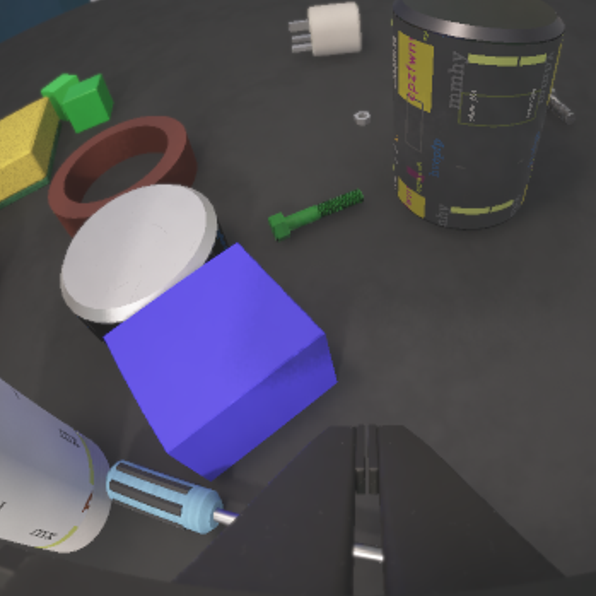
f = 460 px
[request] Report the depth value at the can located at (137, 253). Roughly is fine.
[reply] about 20 centimetres
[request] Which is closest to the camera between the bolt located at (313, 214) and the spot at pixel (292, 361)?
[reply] the spot at pixel (292, 361)
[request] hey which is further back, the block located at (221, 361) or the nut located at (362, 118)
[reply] the nut
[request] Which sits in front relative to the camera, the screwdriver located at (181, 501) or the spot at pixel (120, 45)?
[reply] the screwdriver located at (181, 501)
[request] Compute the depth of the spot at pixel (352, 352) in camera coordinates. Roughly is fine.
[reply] about 19 centimetres
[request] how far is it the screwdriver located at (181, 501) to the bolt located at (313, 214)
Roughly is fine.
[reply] about 15 centimetres
